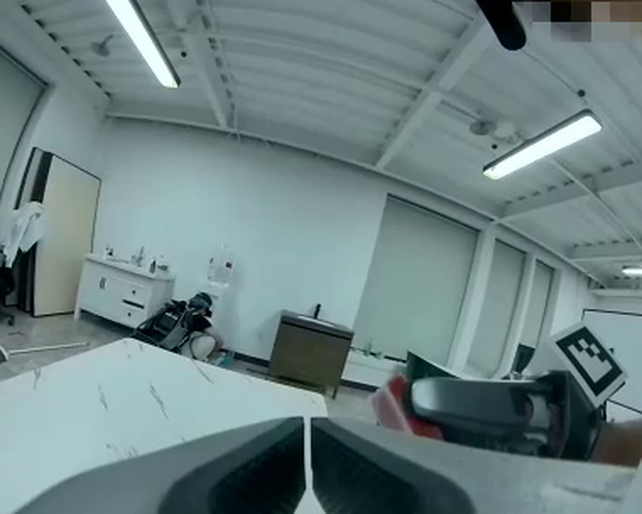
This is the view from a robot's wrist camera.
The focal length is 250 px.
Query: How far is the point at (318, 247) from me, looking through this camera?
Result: about 10.4 ft
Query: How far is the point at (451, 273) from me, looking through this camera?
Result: about 11.3 ft
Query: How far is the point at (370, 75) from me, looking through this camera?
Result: about 6.6 ft
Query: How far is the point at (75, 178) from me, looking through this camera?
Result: about 7.9 ft
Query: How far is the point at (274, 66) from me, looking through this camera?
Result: about 7.0 ft
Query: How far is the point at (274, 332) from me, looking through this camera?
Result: about 10.0 ft
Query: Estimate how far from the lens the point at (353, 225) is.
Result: about 10.7 ft
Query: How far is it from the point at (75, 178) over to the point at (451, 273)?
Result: about 17.2 ft
